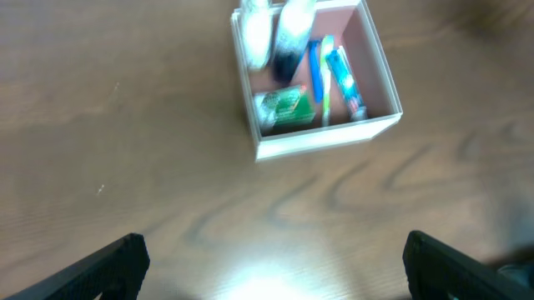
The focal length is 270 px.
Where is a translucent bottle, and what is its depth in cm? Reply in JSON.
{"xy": [256, 17], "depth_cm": 30.0}
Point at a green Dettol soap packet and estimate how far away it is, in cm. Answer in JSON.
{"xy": [284, 109], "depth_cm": 40.3}
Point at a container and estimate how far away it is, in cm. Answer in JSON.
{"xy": [344, 20], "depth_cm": 42.6}
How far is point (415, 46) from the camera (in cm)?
48.3
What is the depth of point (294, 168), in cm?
41.6
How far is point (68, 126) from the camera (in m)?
0.41
